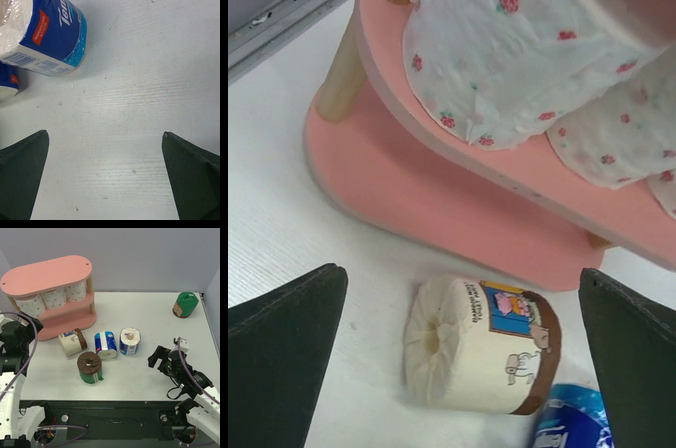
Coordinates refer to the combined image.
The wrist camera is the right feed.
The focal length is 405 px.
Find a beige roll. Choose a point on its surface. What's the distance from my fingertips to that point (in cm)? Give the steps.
Where the fingertips would meet: at (460, 275), depth ≈ 14.9 cm
Beige roll: at (482, 345), depth ≈ 32.8 cm
Forward = object depth − fingertip depth = 32.8 − 14.9 = 17.9 cm
Right of the fingertips ≈ 1.2 cm
Down from the fingertips ≈ 7.8 cm
Straight-line distance = √(forward² + right² + down²) = √(17.9² + 1.2² + 7.8²) = 19.6 cm
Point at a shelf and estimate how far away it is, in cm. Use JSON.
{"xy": [454, 196], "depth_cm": 44.1}
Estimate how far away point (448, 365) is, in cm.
32.4
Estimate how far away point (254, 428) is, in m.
0.09
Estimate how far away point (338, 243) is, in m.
0.39
